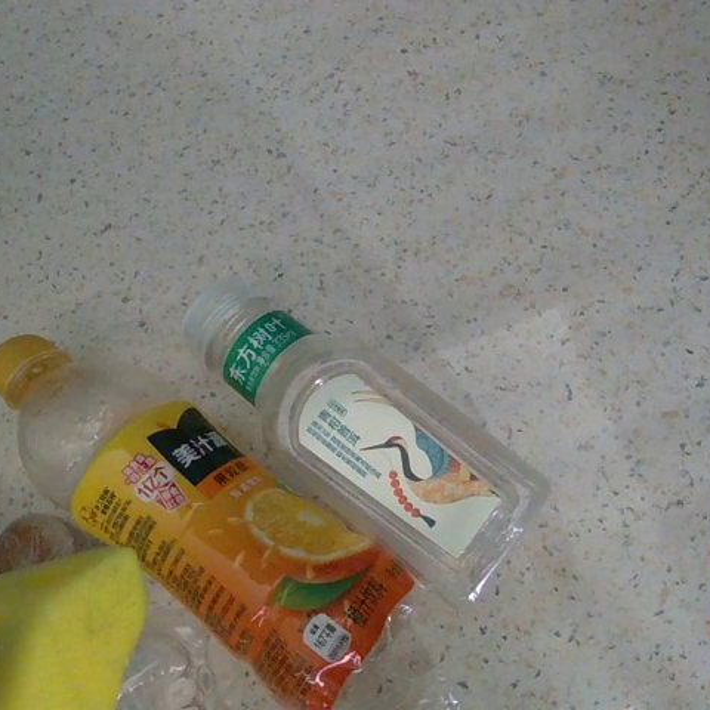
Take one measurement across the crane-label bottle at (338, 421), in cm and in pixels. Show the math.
Physical span ≈ 15.8 cm
Edge pixels: (187, 312), (511, 546)
Span in the image = √((511 - 187)² + (546 - 312)²) = 400 px
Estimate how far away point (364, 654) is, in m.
0.19
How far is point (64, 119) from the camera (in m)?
0.33
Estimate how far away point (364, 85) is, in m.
0.32
